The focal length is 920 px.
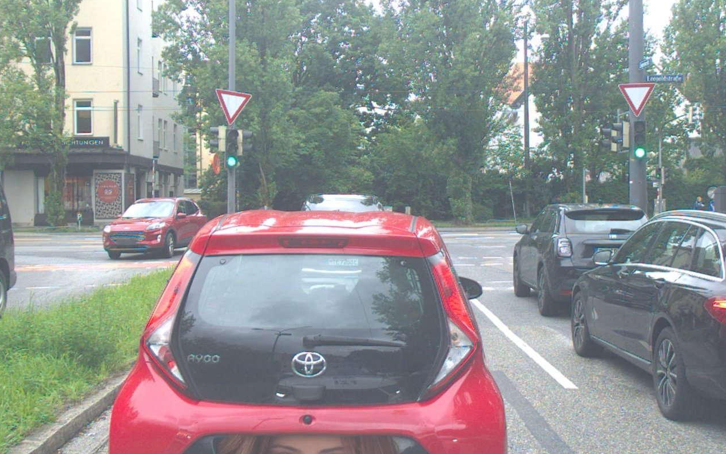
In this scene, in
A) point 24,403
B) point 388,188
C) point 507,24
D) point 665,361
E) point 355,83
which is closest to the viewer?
point 24,403

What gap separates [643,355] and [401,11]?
154 feet

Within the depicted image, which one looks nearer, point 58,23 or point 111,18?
point 58,23

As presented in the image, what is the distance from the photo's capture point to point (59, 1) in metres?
52.4

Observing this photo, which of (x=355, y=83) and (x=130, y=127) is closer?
(x=130, y=127)

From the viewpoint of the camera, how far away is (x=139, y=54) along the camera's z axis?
6365 centimetres

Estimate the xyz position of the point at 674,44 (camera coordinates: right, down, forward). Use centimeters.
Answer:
(1975, -1103, 5802)

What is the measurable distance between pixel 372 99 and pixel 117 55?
25379 mm

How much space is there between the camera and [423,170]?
58.4 metres

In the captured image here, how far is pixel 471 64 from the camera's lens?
5025 cm

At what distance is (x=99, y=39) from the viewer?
194 ft

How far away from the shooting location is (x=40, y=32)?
49.7 meters

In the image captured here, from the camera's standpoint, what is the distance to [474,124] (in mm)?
52696

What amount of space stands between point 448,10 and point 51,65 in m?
23.0

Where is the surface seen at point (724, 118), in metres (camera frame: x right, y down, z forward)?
(23.25, -6.61, 58.79)

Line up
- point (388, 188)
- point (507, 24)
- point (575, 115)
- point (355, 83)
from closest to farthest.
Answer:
point (507, 24)
point (575, 115)
point (388, 188)
point (355, 83)

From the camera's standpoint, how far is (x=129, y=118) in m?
60.2

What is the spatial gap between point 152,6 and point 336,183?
64.7 feet

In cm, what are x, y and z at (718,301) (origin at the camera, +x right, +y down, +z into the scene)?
(236, 47, 610)

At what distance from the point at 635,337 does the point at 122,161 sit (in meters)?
54.5

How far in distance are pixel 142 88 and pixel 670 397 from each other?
60119 millimetres

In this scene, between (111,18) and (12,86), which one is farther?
(111,18)

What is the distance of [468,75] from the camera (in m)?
47.3
